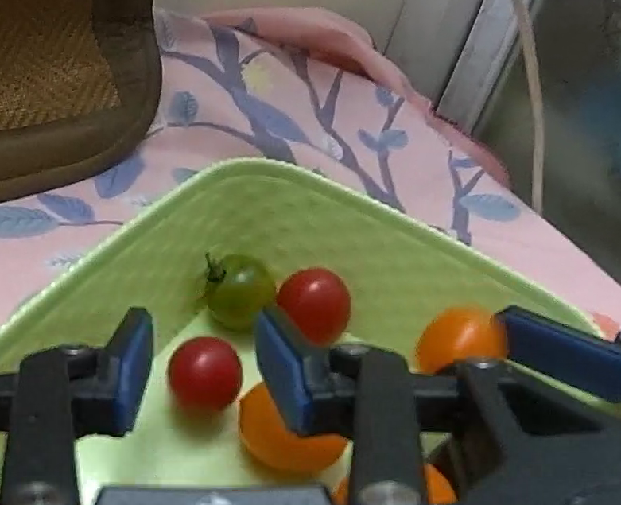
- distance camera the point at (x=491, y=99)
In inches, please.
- Roughly 20.0 inches from the viewpoint.
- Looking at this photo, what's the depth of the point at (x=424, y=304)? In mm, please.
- It's about 224 millimeters away.
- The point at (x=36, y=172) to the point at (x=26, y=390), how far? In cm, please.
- Around 19.5 centimeters, point to point.
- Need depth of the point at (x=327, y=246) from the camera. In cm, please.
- About 22.7 centimeters from the camera.
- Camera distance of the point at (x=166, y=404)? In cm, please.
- Close to 18.7 centimeters.
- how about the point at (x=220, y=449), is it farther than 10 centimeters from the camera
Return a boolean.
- True
